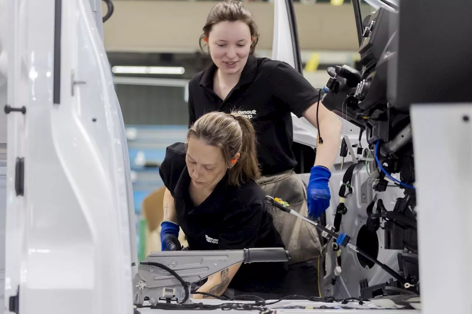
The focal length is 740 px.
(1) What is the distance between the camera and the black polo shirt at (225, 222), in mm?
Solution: It's about 2856 mm away.
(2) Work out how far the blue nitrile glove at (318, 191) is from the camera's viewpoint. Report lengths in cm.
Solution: It's about 298.9 cm away.
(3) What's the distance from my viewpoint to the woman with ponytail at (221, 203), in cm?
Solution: I'd say 286.4 cm.
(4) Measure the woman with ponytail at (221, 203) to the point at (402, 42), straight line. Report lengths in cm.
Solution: ~110.3 cm
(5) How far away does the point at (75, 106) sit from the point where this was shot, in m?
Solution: About 2.172 m from the camera.
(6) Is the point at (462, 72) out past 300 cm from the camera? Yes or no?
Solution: No
